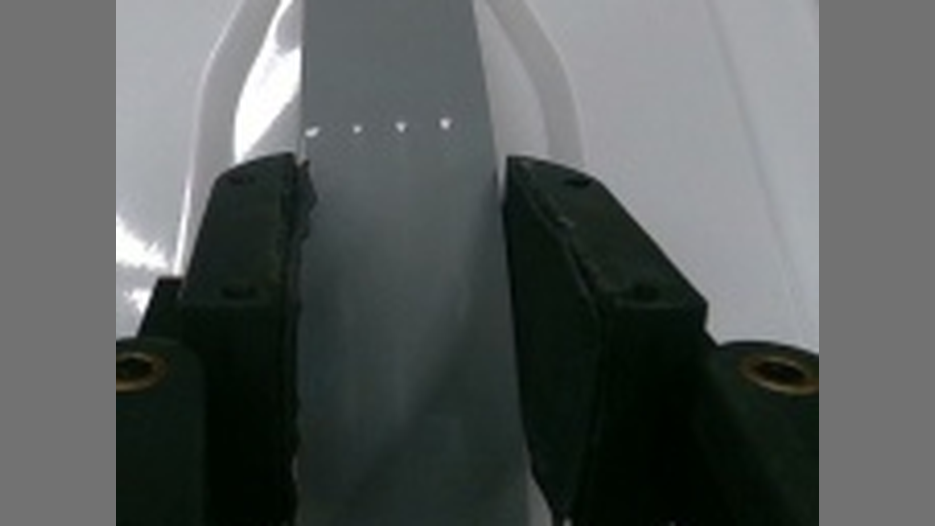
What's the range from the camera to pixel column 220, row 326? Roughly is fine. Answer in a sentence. From where the picture was taken, pixel column 220, row 326 is about 7 centimetres away.
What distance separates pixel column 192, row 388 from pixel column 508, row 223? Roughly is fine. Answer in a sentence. The straight-line distance between pixel column 192, row 388 and pixel column 508, row 223 is 4 centimetres.
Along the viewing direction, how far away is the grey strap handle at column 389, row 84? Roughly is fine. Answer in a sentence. Along the camera's viewing axis, the grey strap handle at column 389, row 84 is 11 centimetres out.
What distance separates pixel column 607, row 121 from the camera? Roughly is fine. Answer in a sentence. Pixel column 607, row 121 sits 13 centimetres from the camera.
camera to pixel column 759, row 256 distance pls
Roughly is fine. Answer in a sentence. Pixel column 759, row 256 has a depth from the camera of 11 centimetres.
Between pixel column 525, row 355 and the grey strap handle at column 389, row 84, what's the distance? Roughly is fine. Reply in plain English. Straight-line distance, pixel column 525, row 355 to the grey strap handle at column 389, row 84: 4 centimetres.
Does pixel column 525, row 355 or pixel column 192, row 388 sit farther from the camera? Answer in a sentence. Comparing pixel column 192, row 388 and pixel column 525, row 355, the more distant object is pixel column 525, row 355.
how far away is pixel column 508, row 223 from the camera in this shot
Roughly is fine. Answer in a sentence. Pixel column 508, row 223 sits 10 centimetres from the camera.
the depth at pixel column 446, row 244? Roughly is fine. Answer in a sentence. The depth of pixel column 446, row 244 is 10 centimetres.
